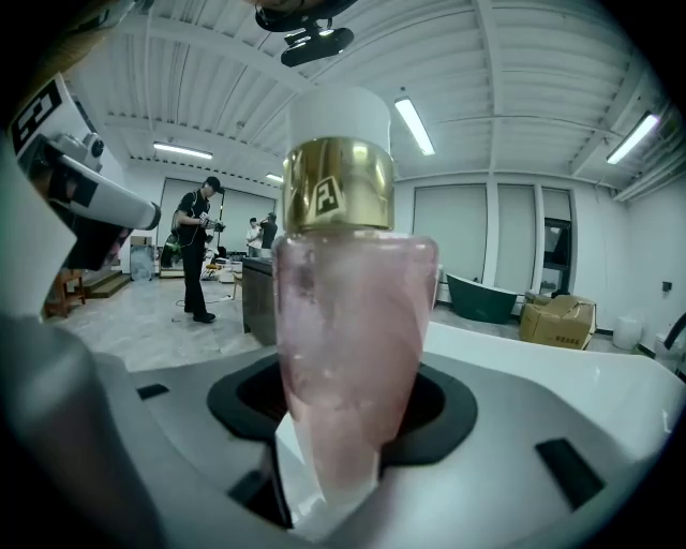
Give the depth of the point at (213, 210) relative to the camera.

387.5 cm

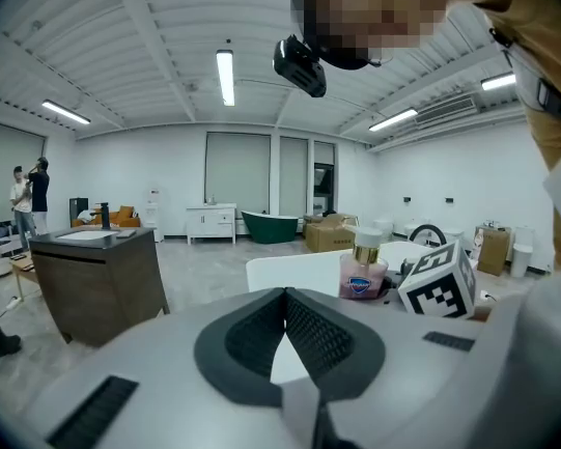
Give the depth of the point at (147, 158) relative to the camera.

277.8 cm

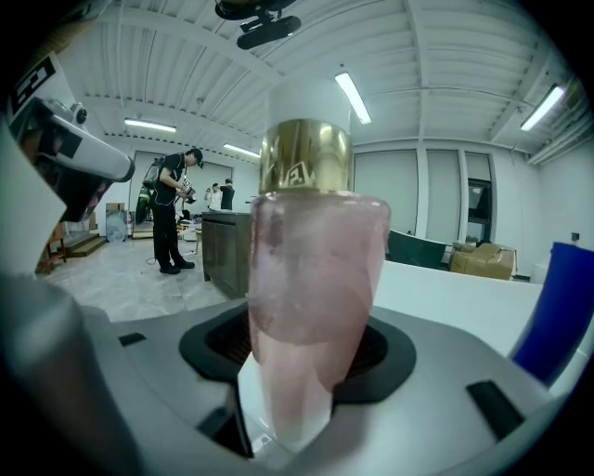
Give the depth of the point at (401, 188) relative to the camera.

262.9 cm

